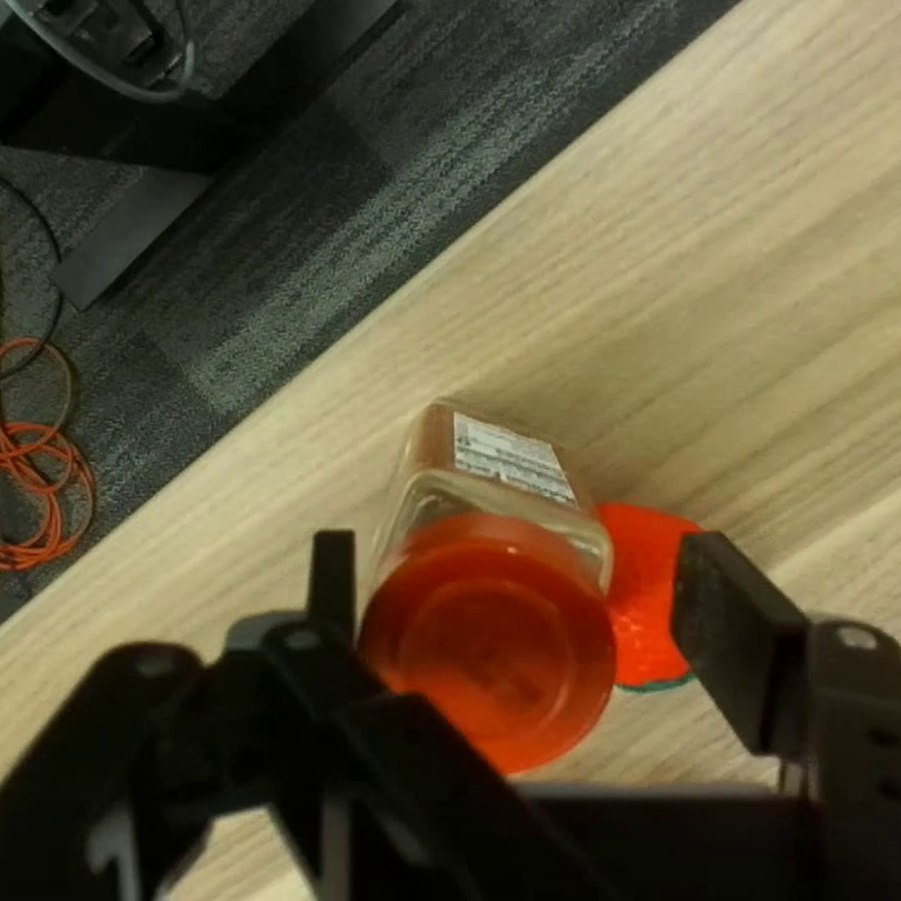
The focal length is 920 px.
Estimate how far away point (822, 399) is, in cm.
24.1
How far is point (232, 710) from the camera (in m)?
0.115
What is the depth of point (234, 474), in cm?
26.3
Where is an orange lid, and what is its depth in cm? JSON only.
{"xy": [483, 633], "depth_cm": 15.3}
